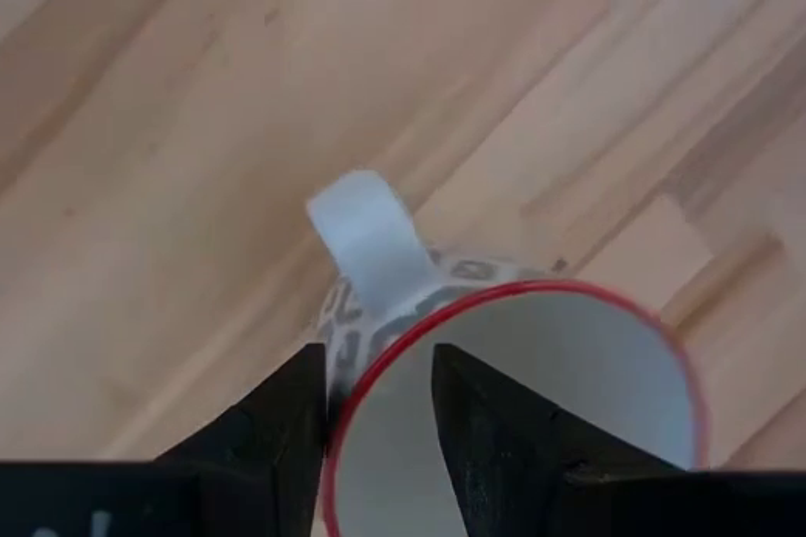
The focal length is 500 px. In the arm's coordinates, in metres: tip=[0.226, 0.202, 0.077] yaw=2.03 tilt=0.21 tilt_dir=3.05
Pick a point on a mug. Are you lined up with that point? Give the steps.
Mug: at (385, 324)
Where the gripper would land: (388, 372)
Gap right in the image ~ 0.000 m
Gap up in the image ~ 0.010 m
Image right, in the arm's axes = (cos(yaw), sin(yaw)) = (cos(2.03), sin(2.03)) = (-0.443, 0.896)
Image up, in the arm's axes = (-sin(yaw), cos(yaw)) = (-0.896, -0.443)
Move = gap right * image right + gap up * image up = 0.000 * (-0.443, 0.896) + 0.010 * (-0.896, -0.443) = (-0.009, -0.004) m
Target = tip + move = (0.226, 0.202) + (-0.009, -0.004) = (0.217, 0.198) m
Distance to move = sqrt((-0.009)**2 + (-0.004)**2) = 0.010 m
Lined up (within 0.02 m)? 0.010 < 0.02, so yes
